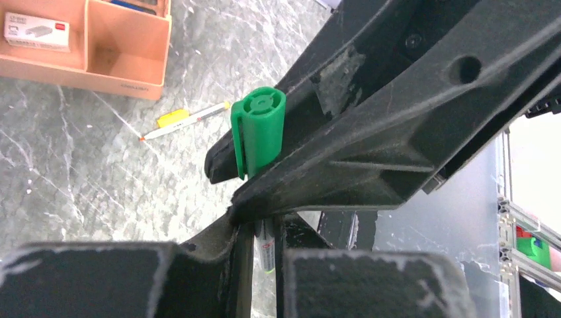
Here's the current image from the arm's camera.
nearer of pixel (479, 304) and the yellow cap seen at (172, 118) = yellow cap seen at (172, 118)
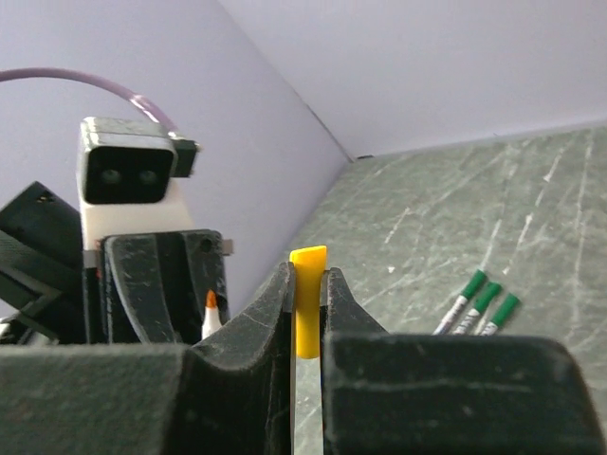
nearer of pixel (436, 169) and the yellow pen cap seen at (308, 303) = yellow pen cap seen at (308, 303)
